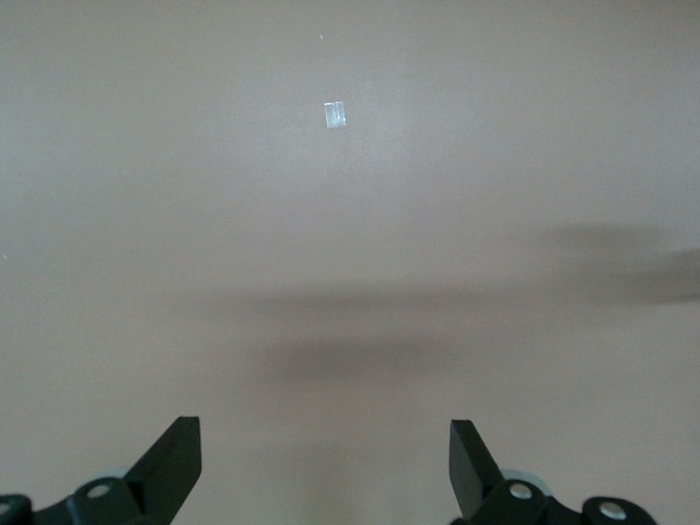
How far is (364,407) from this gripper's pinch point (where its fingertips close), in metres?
0.466

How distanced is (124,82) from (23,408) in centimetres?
48.1

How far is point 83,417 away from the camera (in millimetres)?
609

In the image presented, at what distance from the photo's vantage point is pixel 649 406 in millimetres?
609

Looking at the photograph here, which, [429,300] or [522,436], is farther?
[522,436]

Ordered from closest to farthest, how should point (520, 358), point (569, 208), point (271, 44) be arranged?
point (271, 44) < point (569, 208) < point (520, 358)

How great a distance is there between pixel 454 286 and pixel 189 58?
44.2cm

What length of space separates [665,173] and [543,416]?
1.206 ft

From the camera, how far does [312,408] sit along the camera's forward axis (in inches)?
23.92

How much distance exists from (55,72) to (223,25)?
21.7 centimetres

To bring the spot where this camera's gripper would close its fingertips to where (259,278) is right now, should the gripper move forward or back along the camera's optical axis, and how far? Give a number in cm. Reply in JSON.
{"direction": "forward", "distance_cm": 40.5}

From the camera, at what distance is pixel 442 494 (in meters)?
0.638

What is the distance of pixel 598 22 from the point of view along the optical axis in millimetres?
507

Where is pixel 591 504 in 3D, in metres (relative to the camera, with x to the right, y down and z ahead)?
(0.056, 0.056, 0.100)

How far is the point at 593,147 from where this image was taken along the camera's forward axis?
1.760 feet

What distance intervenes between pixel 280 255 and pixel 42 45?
0.381 metres

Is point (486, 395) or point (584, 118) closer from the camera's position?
point (584, 118)

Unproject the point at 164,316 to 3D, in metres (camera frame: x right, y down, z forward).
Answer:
(-0.259, 0.068, 0.580)

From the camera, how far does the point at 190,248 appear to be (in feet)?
1.841

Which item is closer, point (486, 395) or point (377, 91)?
point (377, 91)

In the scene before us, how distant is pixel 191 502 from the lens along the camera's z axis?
0.638 metres

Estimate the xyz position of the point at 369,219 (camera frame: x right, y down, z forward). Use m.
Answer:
(0.020, -0.062, 0.554)

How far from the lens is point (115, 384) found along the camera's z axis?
599 mm

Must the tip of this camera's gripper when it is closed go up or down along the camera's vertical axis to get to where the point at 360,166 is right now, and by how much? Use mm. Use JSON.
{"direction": "up", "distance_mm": 190}

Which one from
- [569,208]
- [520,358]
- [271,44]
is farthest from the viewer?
[520,358]

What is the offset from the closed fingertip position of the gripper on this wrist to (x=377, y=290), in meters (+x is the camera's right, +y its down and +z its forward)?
(0.043, -0.031, 0.409)

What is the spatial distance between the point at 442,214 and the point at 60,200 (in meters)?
0.499
